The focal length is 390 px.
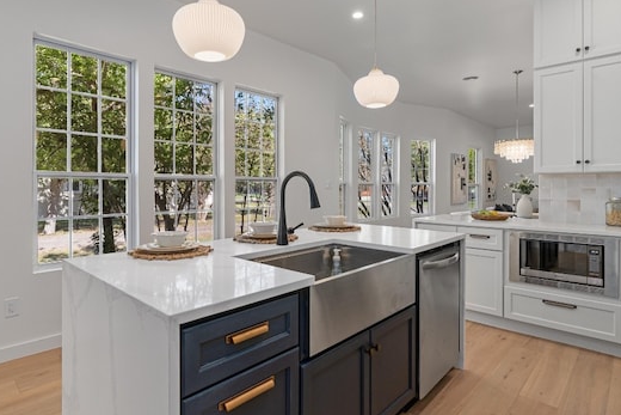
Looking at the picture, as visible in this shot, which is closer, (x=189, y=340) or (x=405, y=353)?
(x=189, y=340)

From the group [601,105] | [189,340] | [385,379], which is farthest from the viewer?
[601,105]

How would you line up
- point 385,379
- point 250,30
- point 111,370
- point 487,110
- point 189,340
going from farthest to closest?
point 487,110, point 250,30, point 385,379, point 111,370, point 189,340

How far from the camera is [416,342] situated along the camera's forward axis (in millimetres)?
2084

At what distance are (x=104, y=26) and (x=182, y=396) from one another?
3117 millimetres

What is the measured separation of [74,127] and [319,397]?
2791 mm

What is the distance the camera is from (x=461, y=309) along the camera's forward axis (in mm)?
2530

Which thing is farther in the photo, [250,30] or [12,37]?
[250,30]

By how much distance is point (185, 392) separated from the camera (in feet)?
3.33

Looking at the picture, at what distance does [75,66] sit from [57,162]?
790 mm

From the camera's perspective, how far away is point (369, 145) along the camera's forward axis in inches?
283

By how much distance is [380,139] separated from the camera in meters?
7.27

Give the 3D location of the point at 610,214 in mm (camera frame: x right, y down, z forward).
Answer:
(2391, 52, 3233)

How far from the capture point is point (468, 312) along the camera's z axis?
3.57m

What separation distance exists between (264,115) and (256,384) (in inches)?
148

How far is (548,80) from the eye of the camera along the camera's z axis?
10.9 ft

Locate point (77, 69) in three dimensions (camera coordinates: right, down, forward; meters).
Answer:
(-1.88, -1.11, 2.99)

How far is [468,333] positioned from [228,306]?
2755 millimetres

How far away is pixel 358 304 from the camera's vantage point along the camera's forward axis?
1.64 m

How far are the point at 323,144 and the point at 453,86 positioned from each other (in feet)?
9.80

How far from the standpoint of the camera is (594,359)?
2834mm

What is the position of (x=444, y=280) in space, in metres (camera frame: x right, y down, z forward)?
(0.77, 0.42, 2.31)
